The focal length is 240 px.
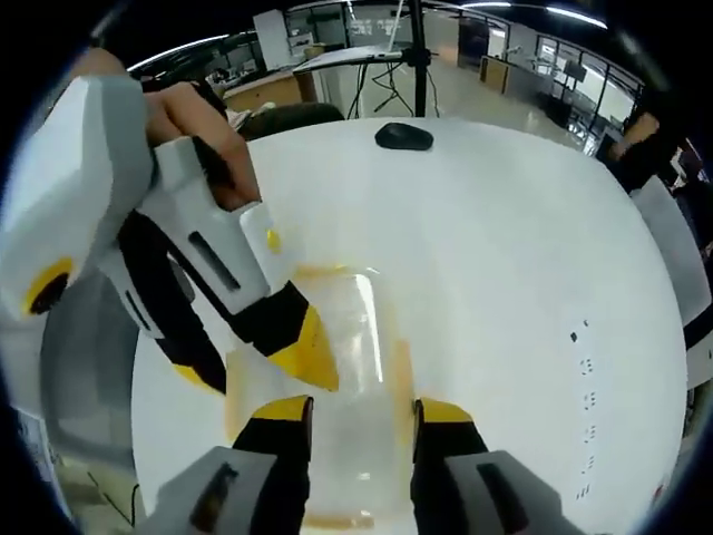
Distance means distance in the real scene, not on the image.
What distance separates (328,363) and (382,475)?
5.34 inches

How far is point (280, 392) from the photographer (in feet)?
0.64

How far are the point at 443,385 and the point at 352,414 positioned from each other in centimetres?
8.2

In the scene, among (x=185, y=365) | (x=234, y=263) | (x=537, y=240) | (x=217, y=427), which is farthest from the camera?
(x=537, y=240)

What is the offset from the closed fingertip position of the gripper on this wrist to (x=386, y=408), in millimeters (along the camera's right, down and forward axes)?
(12, 49, 51)

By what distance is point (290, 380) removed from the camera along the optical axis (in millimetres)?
198

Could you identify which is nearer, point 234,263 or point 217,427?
point 234,263

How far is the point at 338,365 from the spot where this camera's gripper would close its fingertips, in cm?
8.1

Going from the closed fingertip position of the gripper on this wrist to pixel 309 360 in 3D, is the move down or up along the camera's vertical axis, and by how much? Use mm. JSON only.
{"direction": "up", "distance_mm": 24}

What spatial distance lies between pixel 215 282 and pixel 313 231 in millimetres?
216

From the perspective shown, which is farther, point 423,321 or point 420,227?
point 420,227

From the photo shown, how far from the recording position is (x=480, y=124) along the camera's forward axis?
0.39 m

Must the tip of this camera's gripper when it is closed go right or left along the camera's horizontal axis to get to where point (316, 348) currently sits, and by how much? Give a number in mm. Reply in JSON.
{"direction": "left", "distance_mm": 29}

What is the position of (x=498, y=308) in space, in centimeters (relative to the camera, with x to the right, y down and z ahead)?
(14.0, 2.3, 20.5)

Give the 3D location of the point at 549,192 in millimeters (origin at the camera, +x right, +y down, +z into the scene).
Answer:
(322, -156, 275)

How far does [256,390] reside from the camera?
0.20m

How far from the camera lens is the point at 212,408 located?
7.40 inches

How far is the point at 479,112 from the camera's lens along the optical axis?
187.3cm

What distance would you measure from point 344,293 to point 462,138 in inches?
14.99

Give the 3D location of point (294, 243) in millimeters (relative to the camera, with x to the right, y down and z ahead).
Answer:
(-76, -49, 270)

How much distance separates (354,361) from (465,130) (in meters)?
0.48

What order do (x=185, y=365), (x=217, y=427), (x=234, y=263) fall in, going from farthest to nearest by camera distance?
1. (x=217, y=427)
2. (x=185, y=365)
3. (x=234, y=263)

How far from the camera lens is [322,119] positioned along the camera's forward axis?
0.75 metres

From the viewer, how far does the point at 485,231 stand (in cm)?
24.9

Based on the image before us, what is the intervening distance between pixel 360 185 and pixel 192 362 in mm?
289

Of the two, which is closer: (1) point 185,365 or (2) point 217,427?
(1) point 185,365

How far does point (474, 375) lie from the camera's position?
0.18m
